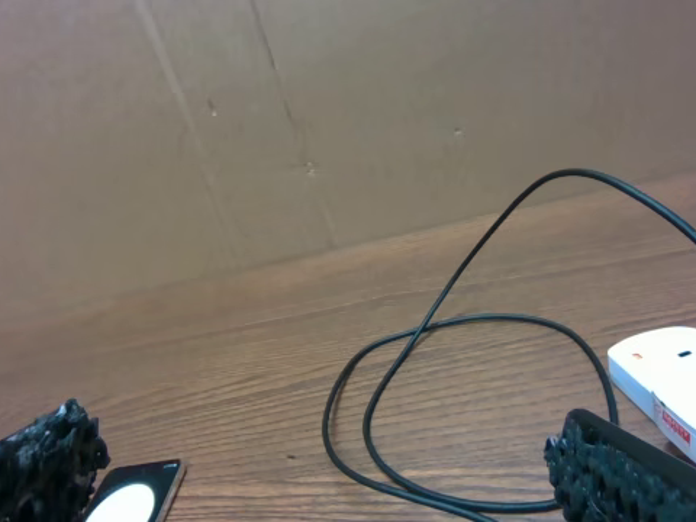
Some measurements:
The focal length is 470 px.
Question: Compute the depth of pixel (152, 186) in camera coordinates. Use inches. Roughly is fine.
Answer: ~26 inches

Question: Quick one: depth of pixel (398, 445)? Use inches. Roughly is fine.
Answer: ~13 inches

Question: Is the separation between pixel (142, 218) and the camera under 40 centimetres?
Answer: No

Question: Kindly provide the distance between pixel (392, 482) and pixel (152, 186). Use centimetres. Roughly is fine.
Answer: ~53 centimetres

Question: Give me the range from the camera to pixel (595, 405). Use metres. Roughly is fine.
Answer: ~0.31 metres

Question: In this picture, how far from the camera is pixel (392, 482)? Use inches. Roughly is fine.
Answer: ~12 inches

